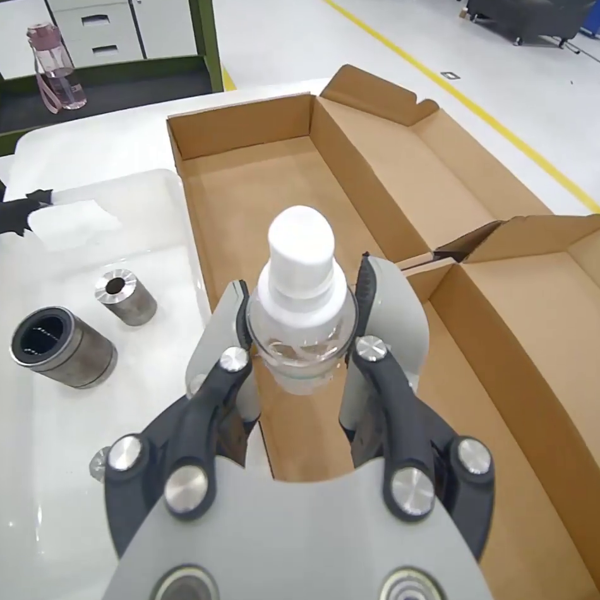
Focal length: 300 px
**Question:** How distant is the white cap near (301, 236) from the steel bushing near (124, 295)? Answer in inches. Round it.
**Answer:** They're about 10 in apart.

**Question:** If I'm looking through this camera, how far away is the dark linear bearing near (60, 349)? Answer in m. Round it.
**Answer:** Roughly 0.22 m.

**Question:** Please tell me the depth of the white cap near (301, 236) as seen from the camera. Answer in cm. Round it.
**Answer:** Close to 7 cm.

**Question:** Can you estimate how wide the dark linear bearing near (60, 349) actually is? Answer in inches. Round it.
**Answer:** Maybe 2 in.

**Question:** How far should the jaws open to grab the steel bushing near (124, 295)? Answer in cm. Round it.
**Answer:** Roughly 4 cm.

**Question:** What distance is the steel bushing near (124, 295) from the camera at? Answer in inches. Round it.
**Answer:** Approximately 11 in.

